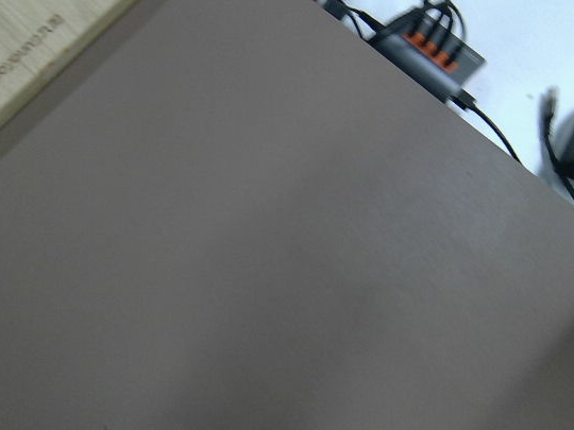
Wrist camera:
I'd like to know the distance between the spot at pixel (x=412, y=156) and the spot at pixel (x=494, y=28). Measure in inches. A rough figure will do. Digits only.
7
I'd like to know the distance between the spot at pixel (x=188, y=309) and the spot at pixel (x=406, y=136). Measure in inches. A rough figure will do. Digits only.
8
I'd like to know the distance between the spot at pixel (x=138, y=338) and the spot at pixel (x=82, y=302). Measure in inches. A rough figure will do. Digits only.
2
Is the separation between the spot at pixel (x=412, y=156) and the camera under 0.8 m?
Yes.
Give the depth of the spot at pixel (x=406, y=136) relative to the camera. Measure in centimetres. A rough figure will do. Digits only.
38
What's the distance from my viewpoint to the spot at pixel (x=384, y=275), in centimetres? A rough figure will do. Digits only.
37
